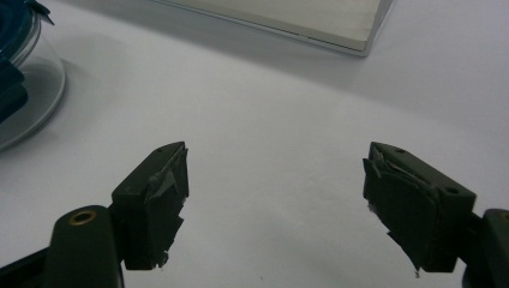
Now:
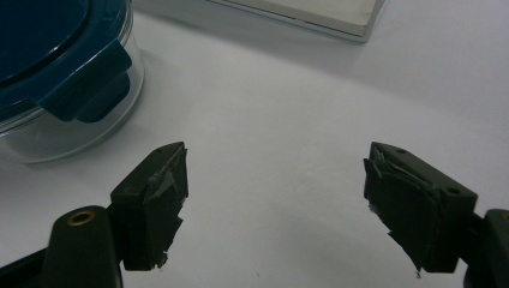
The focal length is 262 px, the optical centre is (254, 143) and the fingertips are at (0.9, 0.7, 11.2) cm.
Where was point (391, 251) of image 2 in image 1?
[389, 255]
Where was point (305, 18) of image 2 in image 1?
[308, 34]
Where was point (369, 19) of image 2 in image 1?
[369, 35]
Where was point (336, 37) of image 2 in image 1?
[337, 52]
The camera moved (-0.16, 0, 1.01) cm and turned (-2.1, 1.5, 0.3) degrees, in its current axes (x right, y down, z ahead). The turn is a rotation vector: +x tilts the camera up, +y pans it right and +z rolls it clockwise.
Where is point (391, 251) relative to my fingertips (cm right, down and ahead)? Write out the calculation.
Same point in image 1: (389, 255)
Lens distortion: small
Without the rotation = (389, 255) rotated by (2.1, -1.5, -0.3) degrees = (379, 242)
Disparity in x = 379 - 391 = -12 px
Pixels from centre = 379 - 254 = 125 px
Depth = (focal length * move right - pixels from centre * move ahead) / disparity = (262 * (-0.16) - 125 * 1.01) / (-12) = (-41.92 - 126.25) / (-12) = -168.17 / (-12) = 14.0 cm
Right of the camera = (x - centre x) * depth / focal length = (391 - 254) * 14.0 / 262 = 7.3 cm
Down from the camera = (y - centre y) * depth / focal length = (251 - 143) * 14.0 / 262 = 5.8 cm
Offset = (right, down, depth) - fingertips = (7.3, 5.8, 14.0) - (0.9, 0.7, 11.2) = (6.4, 5.1, 2.8) cm
Would the fingertips close on that exact spot? no
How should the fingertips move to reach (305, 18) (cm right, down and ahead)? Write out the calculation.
Same point in image 1: (308, 34)
Lens distortion: small
Without the rotation = (308, 34) rotated by (2.1, -1.5, -0.3) degrees = (301, 23)
Disparity in y = 23 - 18 = 5 px, too small to triangulate
Depth: about 22.3 cm
Right of the camera = (x - centre x) * depth / focal length = (305 - 254) * 22.3 / 262 = 4.3 cm
Down from the camera = (y - centre y) * depth / focal length = (18 - 143) * 22.3 / 262 = -10.6 cm
Offset = (right, down, depth) - fingertips = (4.3, -10.6, 22.3) - (0.9, 0.7, 11.2) = (3.4, -11.3, 11.1) cm
Would the fingertips close on that exact spot? no
